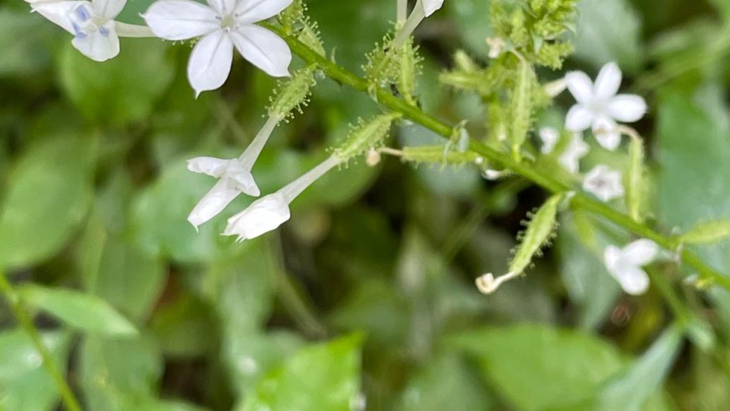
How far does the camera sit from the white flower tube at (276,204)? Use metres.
The camera is 0.16 metres from the white flower tube at (276,204).
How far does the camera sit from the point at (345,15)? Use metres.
The camera is 0.25 metres from the point at (345,15).
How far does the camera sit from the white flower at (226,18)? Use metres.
The camera is 0.15 metres from the white flower at (226,18).
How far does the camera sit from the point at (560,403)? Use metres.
The camera is 0.28 metres from the point at (560,403).
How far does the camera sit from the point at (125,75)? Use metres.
The camera is 0.27 metres from the point at (125,75).
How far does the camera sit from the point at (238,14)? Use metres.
The camera is 0.15 metres from the point at (238,14).
